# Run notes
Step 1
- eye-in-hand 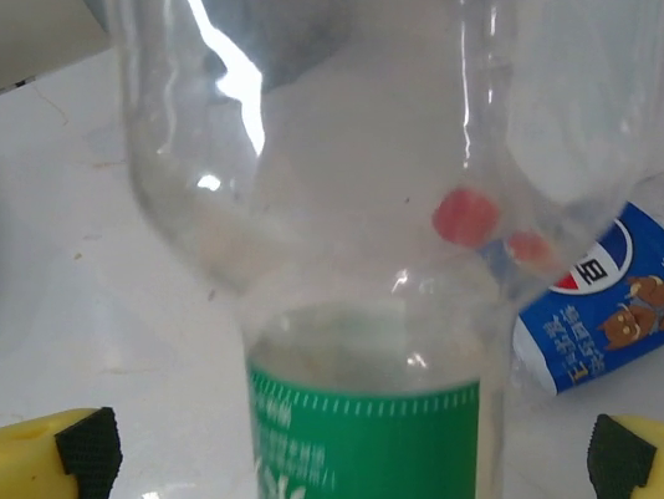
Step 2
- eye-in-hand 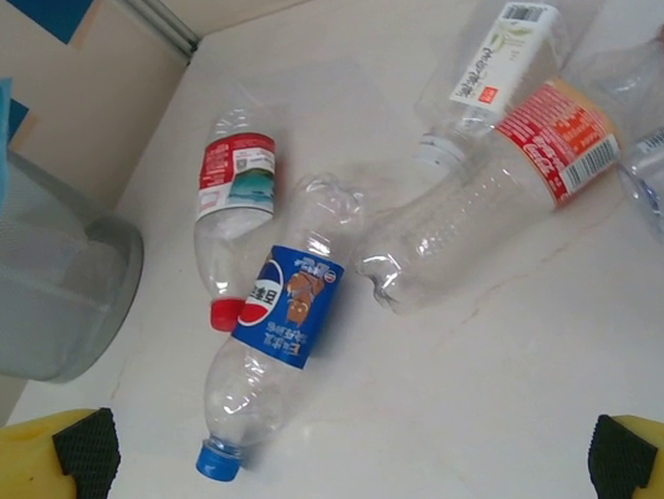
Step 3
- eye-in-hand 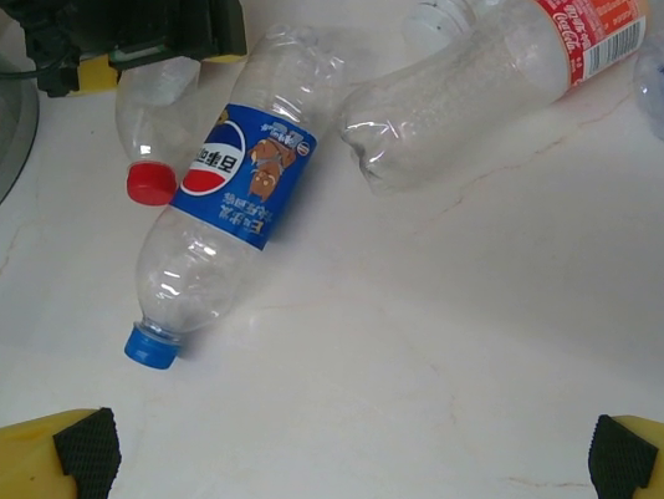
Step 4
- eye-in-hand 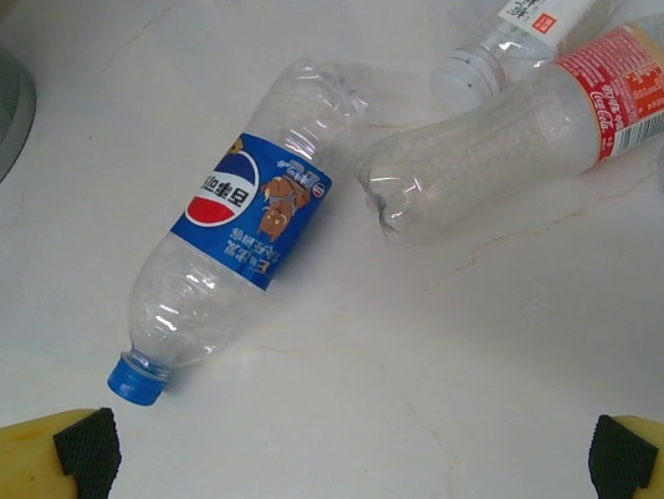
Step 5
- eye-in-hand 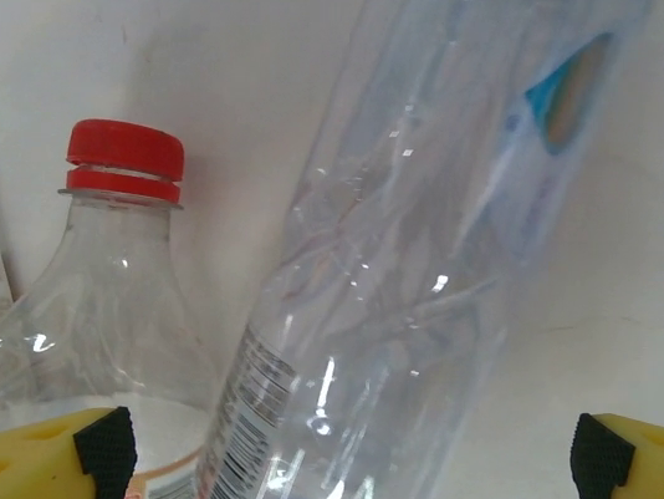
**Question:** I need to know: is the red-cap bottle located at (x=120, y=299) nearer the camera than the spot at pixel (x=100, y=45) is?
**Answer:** Yes

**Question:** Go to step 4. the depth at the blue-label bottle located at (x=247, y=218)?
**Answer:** About 27cm

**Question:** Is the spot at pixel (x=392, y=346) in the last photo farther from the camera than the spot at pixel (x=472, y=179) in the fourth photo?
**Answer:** No

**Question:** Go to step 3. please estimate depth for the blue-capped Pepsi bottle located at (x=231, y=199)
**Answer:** About 29cm

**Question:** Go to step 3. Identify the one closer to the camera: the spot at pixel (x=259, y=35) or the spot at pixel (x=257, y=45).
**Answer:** The spot at pixel (x=257, y=45)

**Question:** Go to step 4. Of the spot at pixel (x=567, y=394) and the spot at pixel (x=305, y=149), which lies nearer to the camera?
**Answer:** The spot at pixel (x=567, y=394)

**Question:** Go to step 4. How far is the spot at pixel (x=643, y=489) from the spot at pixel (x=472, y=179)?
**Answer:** About 19cm

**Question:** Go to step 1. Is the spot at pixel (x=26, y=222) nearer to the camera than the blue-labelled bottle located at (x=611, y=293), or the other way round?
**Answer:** The blue-labelled bottle located at (x=611, y=293)

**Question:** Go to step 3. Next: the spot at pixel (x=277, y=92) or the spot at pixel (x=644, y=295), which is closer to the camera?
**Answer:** The spot at pixel (x=644, y=295)

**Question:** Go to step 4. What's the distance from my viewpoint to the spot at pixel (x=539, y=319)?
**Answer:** About 25cm

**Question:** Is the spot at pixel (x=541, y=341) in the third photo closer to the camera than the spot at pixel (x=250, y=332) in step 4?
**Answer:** Yes

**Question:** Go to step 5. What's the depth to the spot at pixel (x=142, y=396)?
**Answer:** About 13cm

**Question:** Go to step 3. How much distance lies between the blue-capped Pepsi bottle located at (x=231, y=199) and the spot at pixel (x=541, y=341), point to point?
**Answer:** About 18cm

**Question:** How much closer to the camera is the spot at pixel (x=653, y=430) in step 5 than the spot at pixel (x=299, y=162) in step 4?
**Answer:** 20cm

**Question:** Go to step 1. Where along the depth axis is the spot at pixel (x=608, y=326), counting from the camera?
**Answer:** About 19cm

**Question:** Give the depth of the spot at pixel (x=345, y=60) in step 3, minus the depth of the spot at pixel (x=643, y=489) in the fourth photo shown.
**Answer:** 27cm

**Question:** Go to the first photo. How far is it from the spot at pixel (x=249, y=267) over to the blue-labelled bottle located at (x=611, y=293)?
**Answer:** About 20cm

